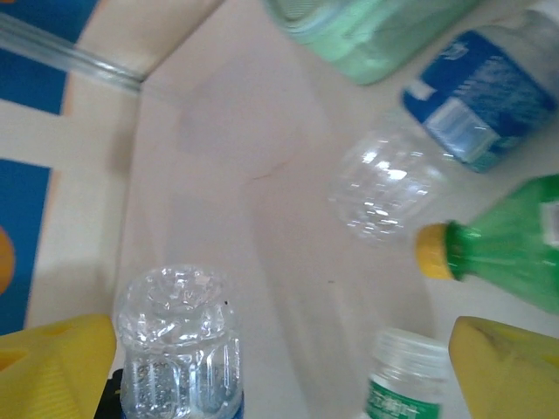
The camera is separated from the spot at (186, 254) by 0.466 m.
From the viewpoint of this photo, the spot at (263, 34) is 0.411 m away.
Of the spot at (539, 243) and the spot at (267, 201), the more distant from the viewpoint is the spot at (267, 201).
